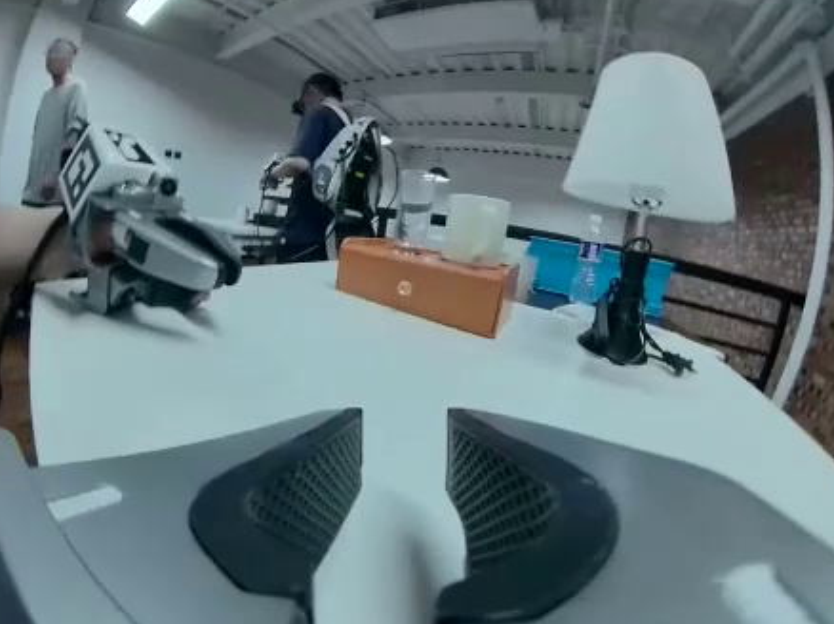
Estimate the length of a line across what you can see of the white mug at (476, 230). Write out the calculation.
Physical size ~ 8.0 cm
Edges: (447, 226), (505, 234)
Apparent size = sqrt((505 - 447)**2 + (234 - 226)**2) = 59 px
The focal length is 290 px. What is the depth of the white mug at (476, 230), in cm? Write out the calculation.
Depth = focal length * physical size / apparent size = 290 * 8.0 / 59 = 39.3 cm
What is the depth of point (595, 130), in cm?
28.6
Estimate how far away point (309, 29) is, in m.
2.60
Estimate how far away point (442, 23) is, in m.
2.00
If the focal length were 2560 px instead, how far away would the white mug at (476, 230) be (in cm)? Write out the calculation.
Depth = focal length * physical size / apparent size = 2560 * 8.0 / 59 = 347.1 cm
